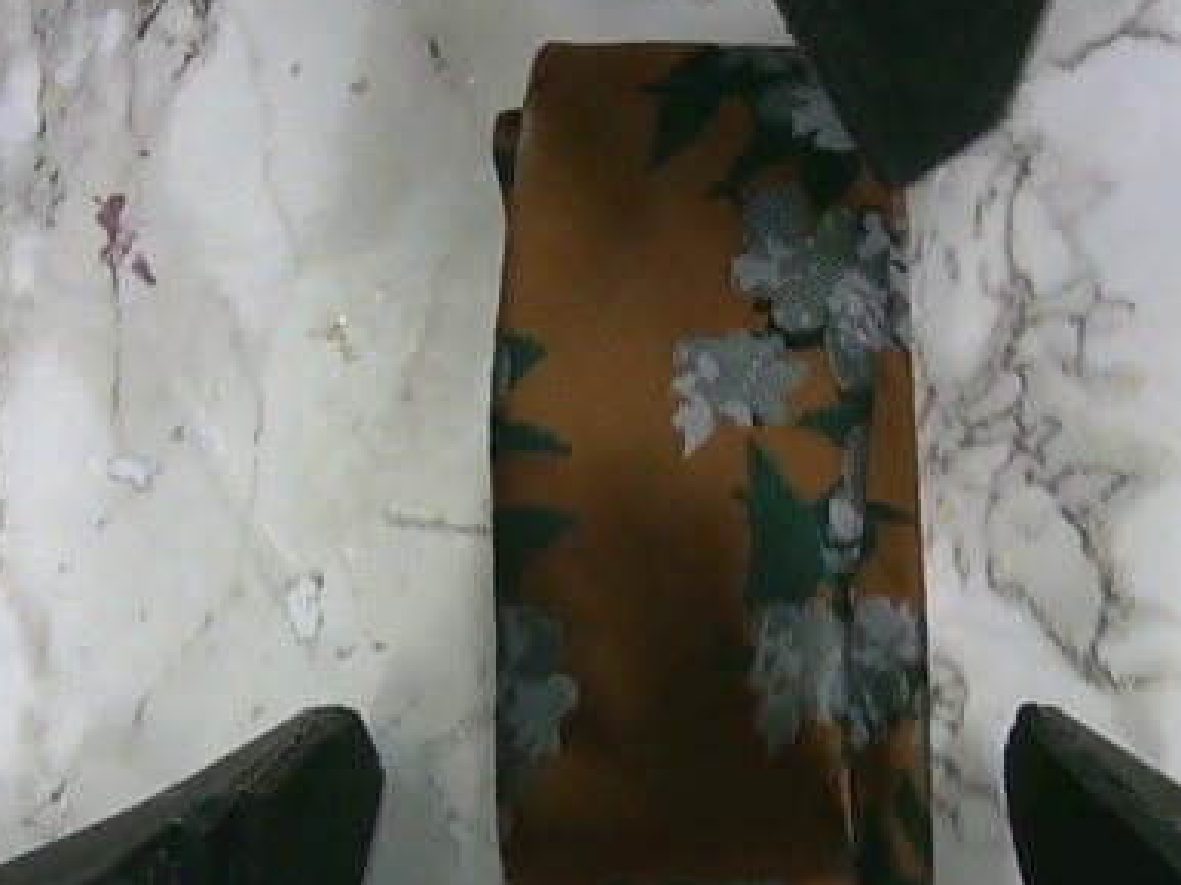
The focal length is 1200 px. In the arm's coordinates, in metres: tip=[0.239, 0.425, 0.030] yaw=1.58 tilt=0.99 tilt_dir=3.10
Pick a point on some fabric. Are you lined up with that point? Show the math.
Fabric: at (708, 549)
Spot straight below the gripper: (681, 738)
Offset right in the picture ≈ 0.002 m
Offset up in the picture ≈ 0.019 m
Picture right, in the arm's axes = (cos(yaw), sin(yaw)) = (cos(1.58), sin(1.58)) = (-0.009, 1.000)
Picture up, in the arm's axes = (-sin(yaw), cos(yaw)) = (-1.000, -0.009)
Move = offset right · picture right + offset up · picture up = 0.002 · (-0.009, 1.000) + 0.019 · (-1.000, -0.009) = (-0.019, 0.002) m
Goal = tip + move = (0.239, 0.425) + (-0.019, 0.002) = (0.220, 0.427) m
Distance to move = √((-0.019)² + 0.002²) = 0.019 m
Lined up (within 0.02 m)? 0.019 < 0.02, so yes
